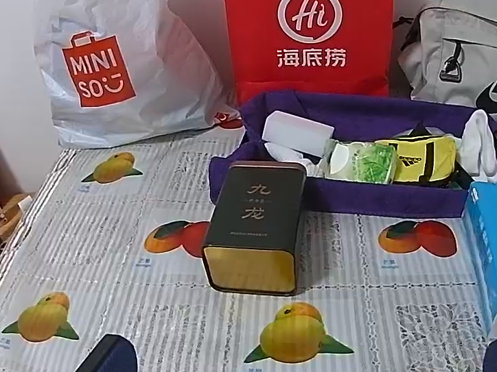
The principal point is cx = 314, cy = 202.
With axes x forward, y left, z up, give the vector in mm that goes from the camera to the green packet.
(465, -59, 64)

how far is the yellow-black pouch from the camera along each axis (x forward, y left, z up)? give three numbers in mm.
(482, -134, 72)

